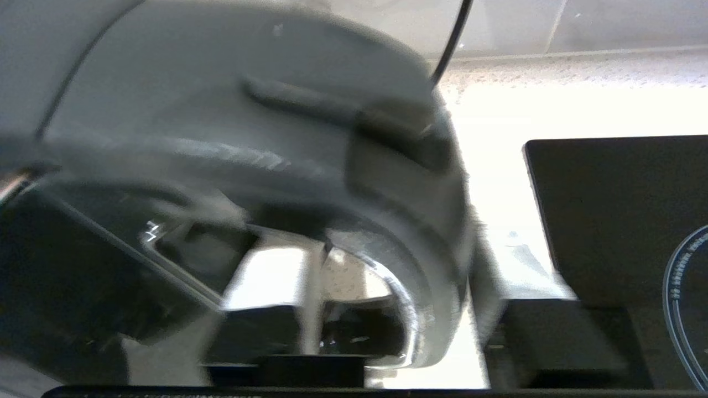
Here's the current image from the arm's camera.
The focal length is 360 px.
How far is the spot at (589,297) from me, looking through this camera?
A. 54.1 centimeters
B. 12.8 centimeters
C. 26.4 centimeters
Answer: C
